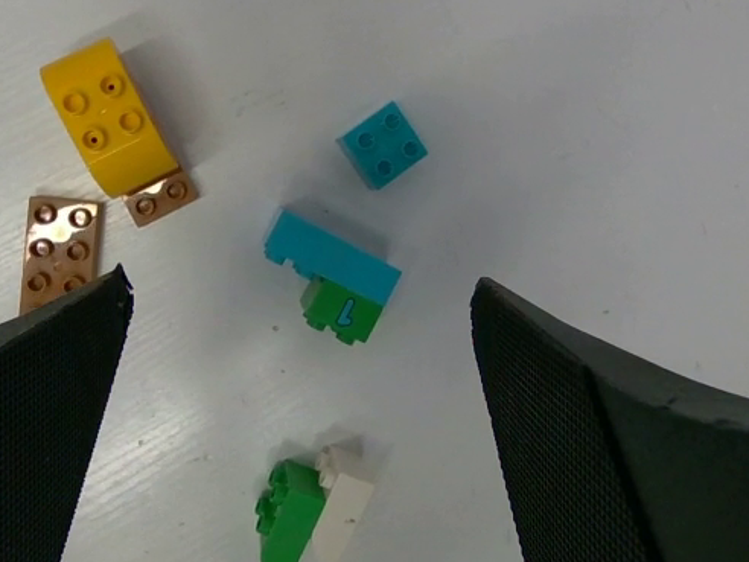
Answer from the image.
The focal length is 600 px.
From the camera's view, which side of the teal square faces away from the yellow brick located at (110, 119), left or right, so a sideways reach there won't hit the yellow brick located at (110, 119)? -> right
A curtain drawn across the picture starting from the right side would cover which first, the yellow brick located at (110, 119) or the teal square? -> the teal square
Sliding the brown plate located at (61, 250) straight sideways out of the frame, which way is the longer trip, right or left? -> right
